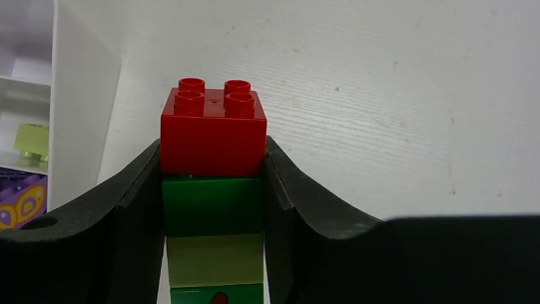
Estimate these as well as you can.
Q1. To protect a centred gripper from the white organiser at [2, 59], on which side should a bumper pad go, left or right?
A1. left

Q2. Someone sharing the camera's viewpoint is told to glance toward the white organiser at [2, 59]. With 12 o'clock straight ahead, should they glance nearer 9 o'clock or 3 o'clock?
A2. 9 o'clock

